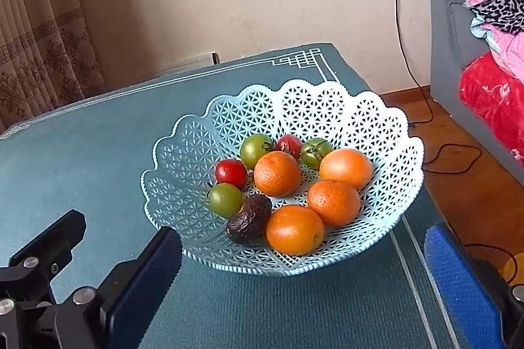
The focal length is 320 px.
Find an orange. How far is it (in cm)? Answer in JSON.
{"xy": [293, 228], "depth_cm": 20.3}
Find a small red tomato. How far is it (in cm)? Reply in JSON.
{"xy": [229, 172], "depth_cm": 26.8}
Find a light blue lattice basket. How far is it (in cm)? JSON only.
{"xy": [307, 111], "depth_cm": 32.4}
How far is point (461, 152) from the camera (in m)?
1.342
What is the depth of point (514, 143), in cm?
107.0
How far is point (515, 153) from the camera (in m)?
1.071
